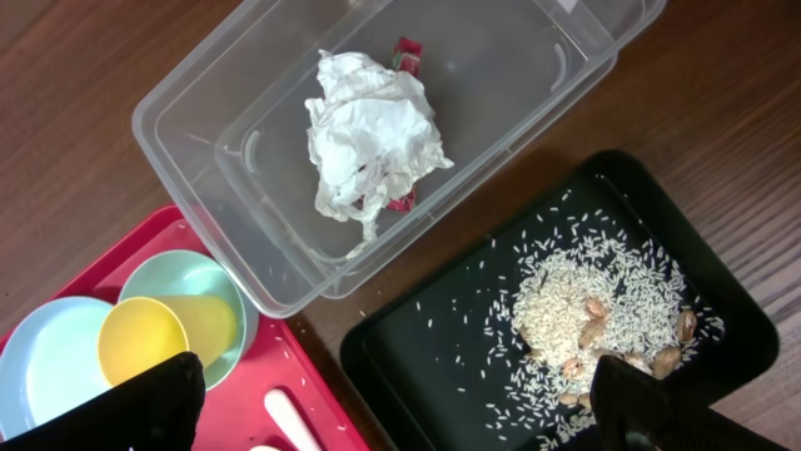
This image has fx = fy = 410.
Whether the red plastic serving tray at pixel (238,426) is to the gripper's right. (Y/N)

N

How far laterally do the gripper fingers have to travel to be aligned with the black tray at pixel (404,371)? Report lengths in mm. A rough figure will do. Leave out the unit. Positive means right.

+6

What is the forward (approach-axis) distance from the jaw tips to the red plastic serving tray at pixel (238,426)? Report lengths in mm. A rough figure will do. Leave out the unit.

187

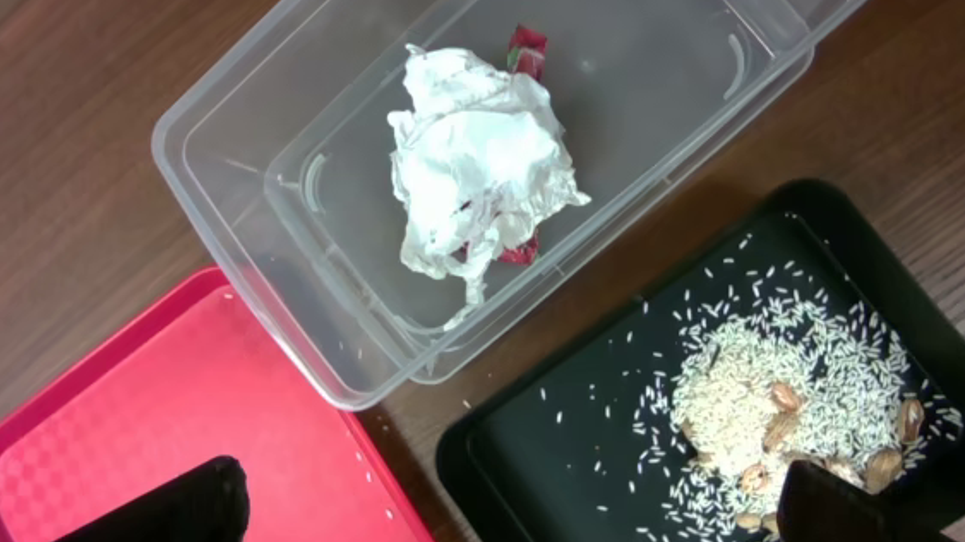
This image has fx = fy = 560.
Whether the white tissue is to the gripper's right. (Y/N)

N

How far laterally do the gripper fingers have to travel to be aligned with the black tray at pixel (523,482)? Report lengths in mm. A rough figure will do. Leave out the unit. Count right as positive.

+6

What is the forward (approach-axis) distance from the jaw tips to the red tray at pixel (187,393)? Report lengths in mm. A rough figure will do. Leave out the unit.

245

